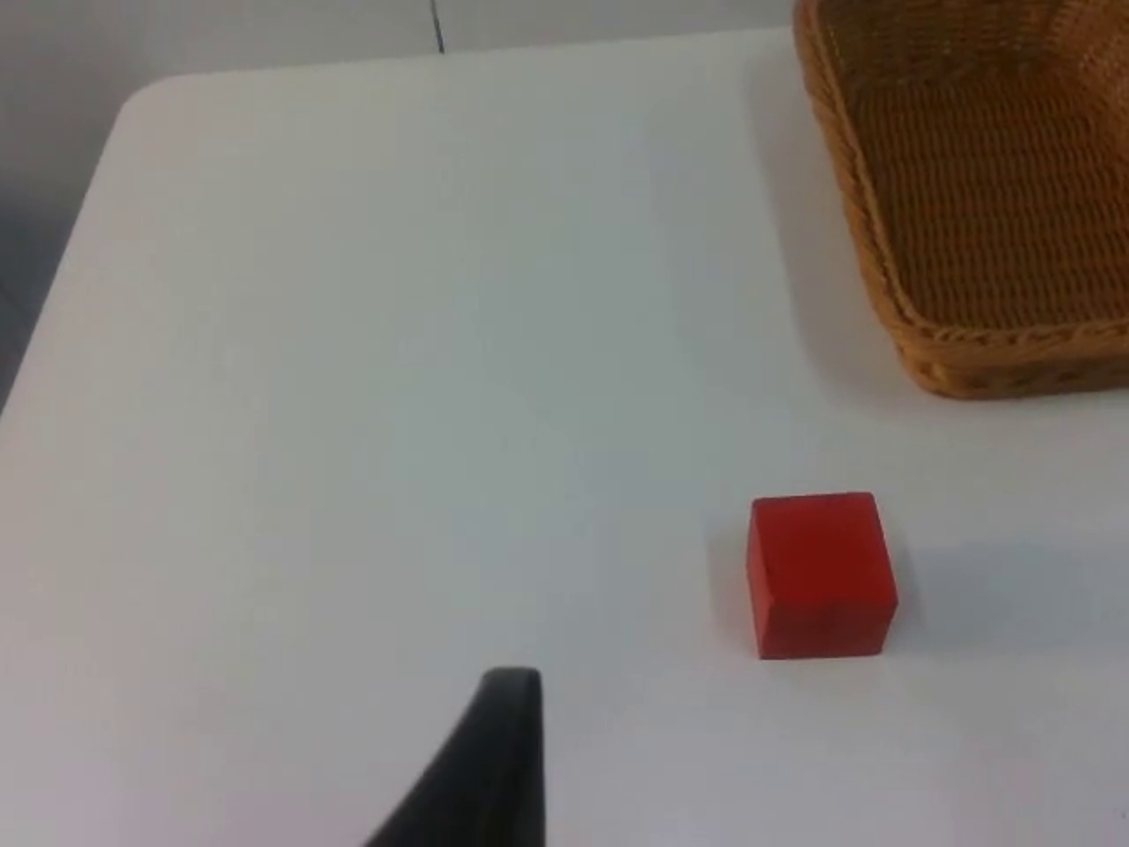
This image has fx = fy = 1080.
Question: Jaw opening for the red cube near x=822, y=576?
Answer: 5.7 cm

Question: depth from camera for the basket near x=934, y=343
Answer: 45.9 cm

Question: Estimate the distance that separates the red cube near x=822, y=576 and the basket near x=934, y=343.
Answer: 12.0 cm

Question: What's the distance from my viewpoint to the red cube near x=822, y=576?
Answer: 41.0 cm

